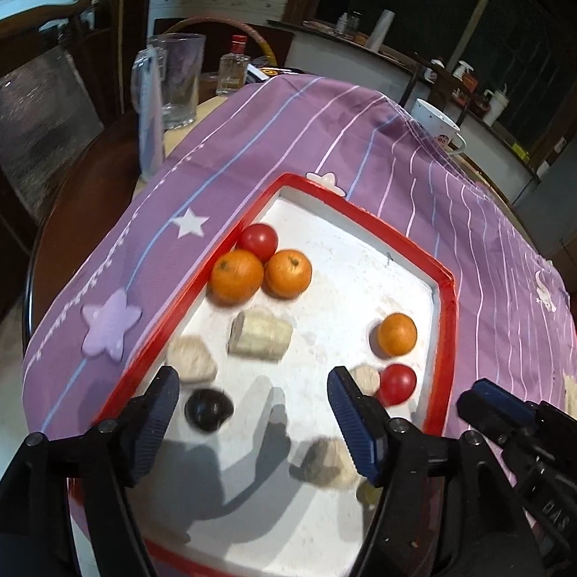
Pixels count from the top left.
When the white mug and the small orange @ (288, 271) are compared by camera distance, the farther is the white mug.
